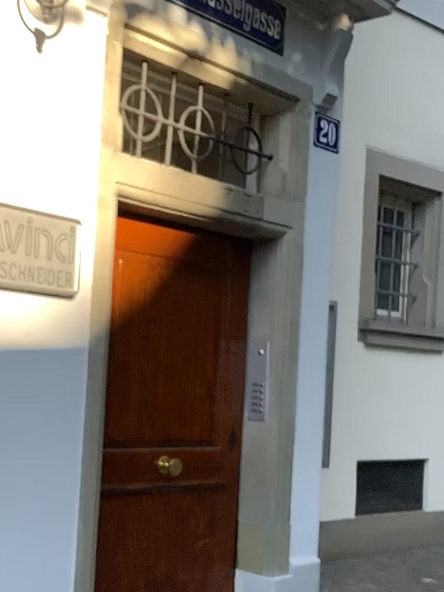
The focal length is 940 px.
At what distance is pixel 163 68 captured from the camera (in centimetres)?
401

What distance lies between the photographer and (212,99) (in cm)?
433

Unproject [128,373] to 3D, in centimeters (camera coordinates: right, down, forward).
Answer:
(-39, 32, 393)

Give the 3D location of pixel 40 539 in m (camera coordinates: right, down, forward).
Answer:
(-0.64, 0.86, 3.28)

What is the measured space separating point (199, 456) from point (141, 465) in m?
0.35

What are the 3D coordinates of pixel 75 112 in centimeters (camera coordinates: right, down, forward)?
(-53, -66, 346)

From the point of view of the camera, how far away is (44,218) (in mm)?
3287

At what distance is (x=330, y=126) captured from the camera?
4.67 meters

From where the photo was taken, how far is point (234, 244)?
4.39 metres

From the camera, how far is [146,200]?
12.8 feet

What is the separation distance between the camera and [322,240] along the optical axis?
457cm

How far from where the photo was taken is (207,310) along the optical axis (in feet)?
14.1

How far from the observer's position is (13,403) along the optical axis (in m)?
3.21
